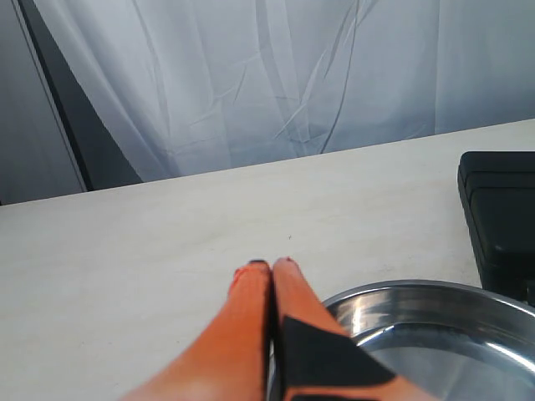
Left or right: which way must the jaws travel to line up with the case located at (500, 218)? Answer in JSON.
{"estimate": "right"}
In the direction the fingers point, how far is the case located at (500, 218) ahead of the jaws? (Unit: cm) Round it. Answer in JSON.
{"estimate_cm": 25}
